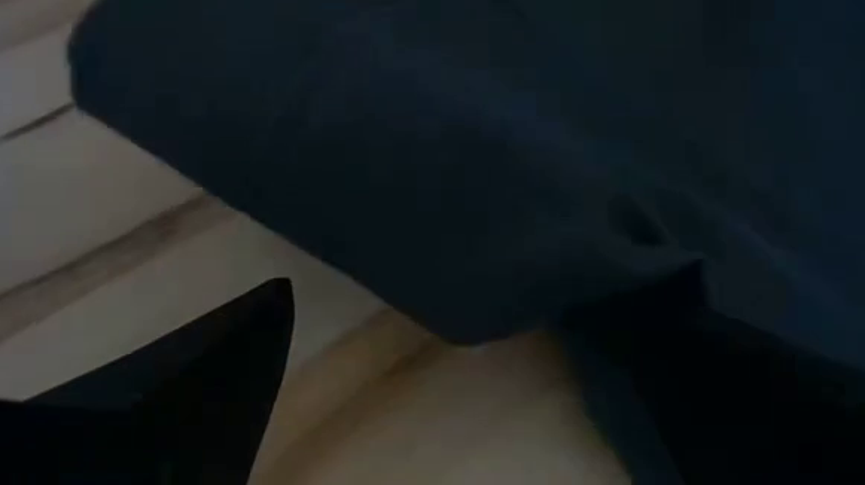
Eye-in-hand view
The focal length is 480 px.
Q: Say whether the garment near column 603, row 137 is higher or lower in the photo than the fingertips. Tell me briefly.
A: The garment near column 603, row 137 is higher in the photo.
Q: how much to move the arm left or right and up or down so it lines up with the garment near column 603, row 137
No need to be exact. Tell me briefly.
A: 5 centimeters to the right and 3 centimeters up, roughly.
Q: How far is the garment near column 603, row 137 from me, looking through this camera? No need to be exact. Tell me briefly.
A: Estimated at 16 centimeters.
